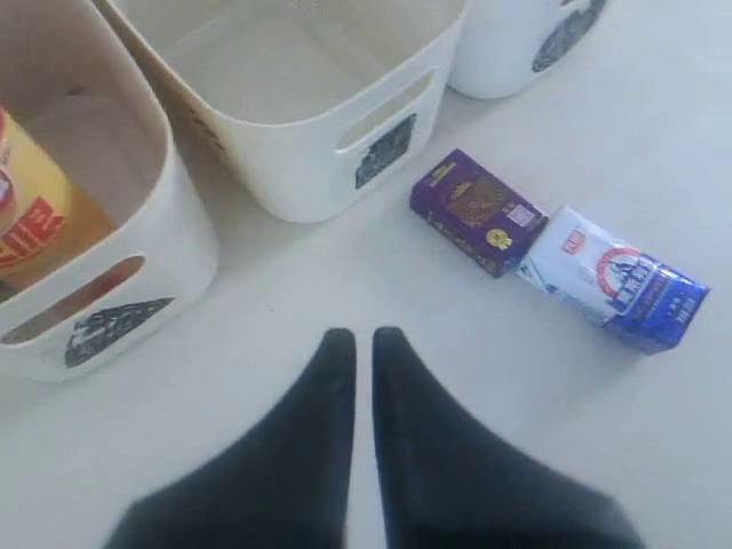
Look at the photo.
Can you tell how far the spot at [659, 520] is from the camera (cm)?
34.3 cm
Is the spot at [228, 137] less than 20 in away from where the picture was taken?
yes
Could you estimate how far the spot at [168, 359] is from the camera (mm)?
395 mm
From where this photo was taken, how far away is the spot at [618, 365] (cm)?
38.2 cm
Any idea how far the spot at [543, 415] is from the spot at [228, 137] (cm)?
26.4 cm
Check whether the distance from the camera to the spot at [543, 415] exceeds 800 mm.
no
